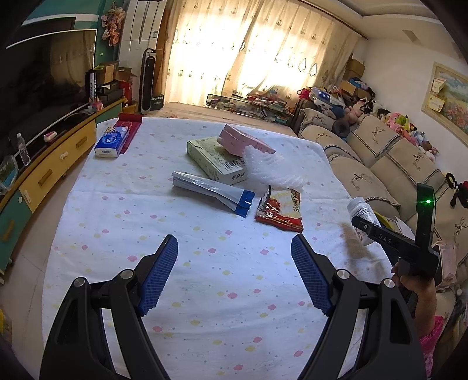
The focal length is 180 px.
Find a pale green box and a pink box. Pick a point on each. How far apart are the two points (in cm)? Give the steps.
Pale green box: at (213, 158), depth ≈ 30.8 cm
Pink box: at (246, 140), depth ≈ 30.3 cm
Gap in the image plane ≈ 6.3 cm
Depth gap = 30.8 - 30.3 = 0.5 cm
Distance = √(gap in the image plane² + depth gap²) = √(6.3² + 0.5²) = 6.3 cm
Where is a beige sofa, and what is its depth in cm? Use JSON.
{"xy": [380, 152], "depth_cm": 139.1}
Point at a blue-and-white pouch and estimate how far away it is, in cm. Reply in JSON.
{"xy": [213, 190], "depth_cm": 25.6}
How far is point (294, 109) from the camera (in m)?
2.48
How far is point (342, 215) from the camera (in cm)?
33.1
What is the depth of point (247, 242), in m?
0.23
